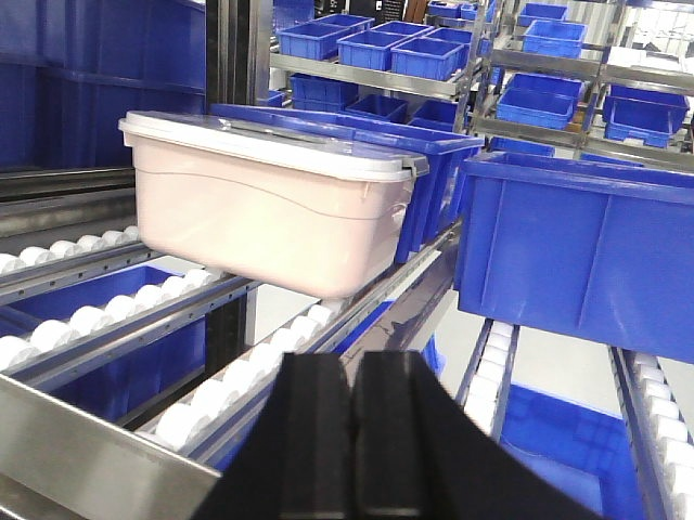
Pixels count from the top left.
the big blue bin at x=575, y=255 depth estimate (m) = 0.528
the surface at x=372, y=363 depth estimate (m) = 0.107
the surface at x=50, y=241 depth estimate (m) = 0.647
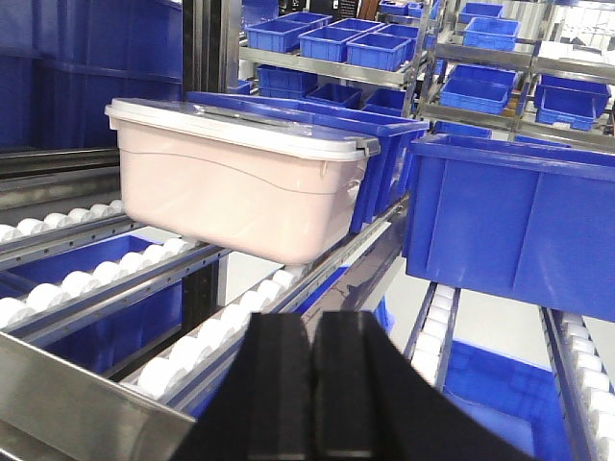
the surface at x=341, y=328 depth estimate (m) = 0.104
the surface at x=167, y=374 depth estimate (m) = 0.327
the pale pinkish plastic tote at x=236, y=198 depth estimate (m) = 0.541
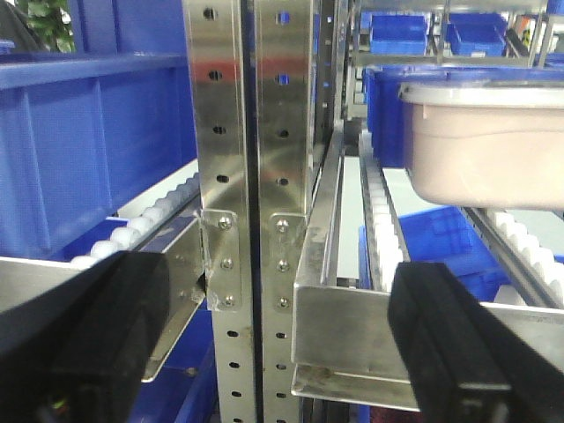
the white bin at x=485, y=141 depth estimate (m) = 0.529
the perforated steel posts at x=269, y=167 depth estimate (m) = 0.401
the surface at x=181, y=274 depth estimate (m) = 0.415
